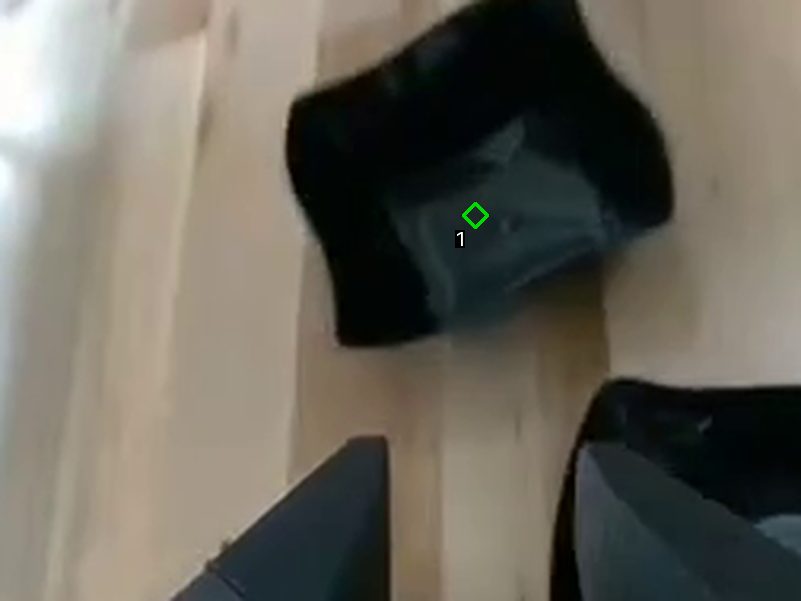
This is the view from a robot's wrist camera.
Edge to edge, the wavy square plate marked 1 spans 0.087 meters.
